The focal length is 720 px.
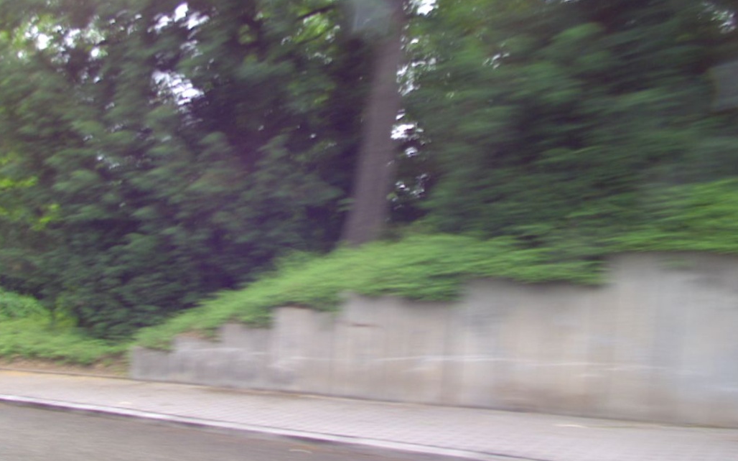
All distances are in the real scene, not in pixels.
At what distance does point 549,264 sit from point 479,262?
2.50 ft

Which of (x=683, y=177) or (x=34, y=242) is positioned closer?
(x=683, y=177)

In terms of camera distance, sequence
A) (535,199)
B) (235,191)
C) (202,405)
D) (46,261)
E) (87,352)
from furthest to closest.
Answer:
(46,261) > (87,352) > (235,191) > (202,405) > (535,199)

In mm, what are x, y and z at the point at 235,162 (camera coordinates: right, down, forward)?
(-2237, -1099, 11909)

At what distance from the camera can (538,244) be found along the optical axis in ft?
27.1

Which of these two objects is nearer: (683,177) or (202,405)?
(683,177)

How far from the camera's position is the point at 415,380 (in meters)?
8.67

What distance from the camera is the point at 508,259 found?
824cm

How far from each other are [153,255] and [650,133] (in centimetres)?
757

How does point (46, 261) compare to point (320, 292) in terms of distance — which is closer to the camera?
point (320, 292)

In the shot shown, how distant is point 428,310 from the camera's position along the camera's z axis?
866cm

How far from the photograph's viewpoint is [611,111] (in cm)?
782

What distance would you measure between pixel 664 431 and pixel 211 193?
6784mm

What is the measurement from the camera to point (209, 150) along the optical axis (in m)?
11.2

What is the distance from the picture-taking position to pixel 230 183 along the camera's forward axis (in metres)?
11.1

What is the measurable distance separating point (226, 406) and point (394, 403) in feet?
6.81

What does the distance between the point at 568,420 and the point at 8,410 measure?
23.2 ft

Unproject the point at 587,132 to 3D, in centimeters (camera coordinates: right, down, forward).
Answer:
(222, -96, 797)

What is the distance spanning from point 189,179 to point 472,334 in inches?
205

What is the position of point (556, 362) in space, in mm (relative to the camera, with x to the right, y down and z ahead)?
(1958, 1376, 7877)

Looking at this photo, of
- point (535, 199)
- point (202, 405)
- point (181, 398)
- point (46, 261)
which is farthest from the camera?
point (46, 261)

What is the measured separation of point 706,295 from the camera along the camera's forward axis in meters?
7.24

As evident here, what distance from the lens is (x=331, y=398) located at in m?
9.23
